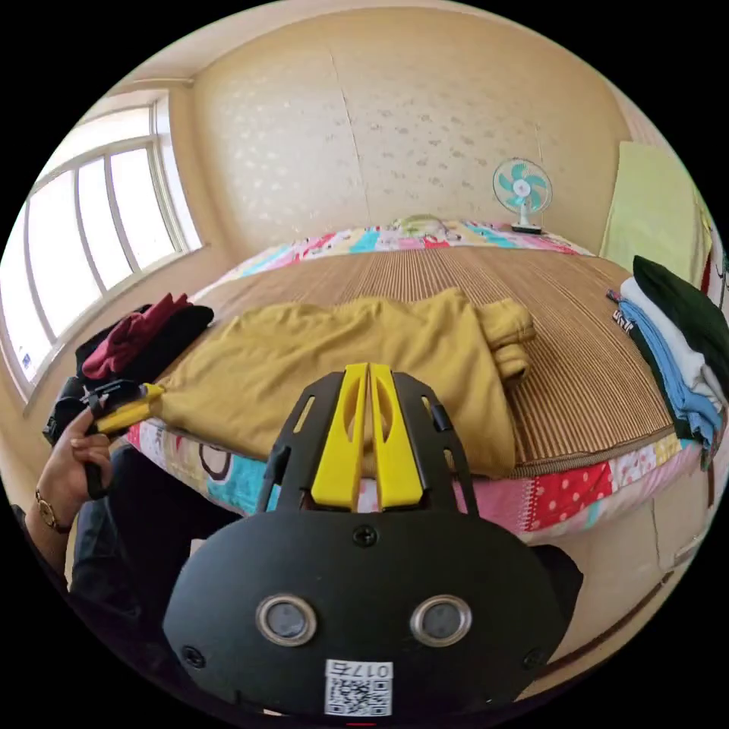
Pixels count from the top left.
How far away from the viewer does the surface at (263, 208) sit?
156.6 cm
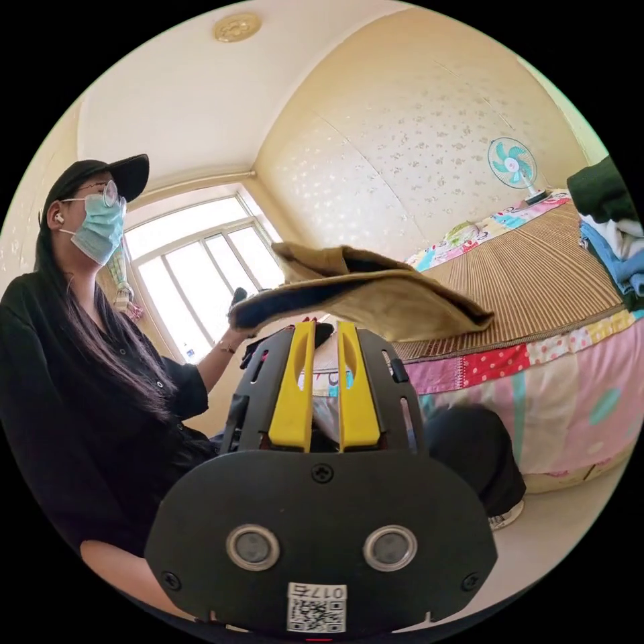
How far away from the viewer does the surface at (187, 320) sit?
202.1 cm
